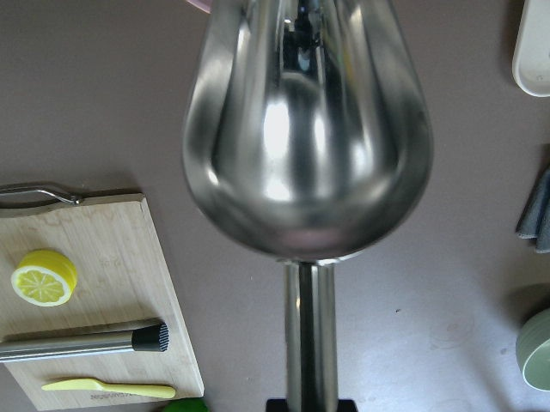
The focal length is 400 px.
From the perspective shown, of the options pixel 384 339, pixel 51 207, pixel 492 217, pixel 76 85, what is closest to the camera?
pixel 76 85

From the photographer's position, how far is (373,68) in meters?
0.113

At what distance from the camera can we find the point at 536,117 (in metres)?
0.374

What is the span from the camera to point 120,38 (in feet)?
1.062

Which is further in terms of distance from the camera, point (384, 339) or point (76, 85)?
point (384, 339)

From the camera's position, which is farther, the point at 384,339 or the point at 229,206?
the point at 384,339

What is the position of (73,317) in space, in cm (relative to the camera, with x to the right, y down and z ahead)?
(-23.7, 13.2, 46.4)

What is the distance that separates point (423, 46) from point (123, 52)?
0.826 ft

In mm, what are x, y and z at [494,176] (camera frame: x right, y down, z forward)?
(224, -29, 406)

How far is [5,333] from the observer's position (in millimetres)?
474

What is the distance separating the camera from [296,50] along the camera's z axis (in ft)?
0.347

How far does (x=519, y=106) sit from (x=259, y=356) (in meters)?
0.426

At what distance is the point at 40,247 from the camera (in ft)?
1.341

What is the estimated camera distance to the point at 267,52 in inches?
4.25

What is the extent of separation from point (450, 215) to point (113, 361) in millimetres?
448

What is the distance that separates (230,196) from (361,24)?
0.200ft

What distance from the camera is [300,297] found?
11.2 cm

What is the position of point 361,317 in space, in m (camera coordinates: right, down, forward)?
(0.109, 0.144, 0.509)

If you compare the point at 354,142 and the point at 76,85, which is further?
the point at 76,85

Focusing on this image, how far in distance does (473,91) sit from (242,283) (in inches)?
12.36

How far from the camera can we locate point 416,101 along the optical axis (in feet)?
0.411

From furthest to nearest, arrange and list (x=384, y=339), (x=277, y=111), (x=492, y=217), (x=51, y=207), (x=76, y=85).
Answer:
(x=384, y=339), (x=492, y=217), (x=51, y=207), (x=76, y=85), (x=277, y=111)

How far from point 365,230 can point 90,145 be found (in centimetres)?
32.7
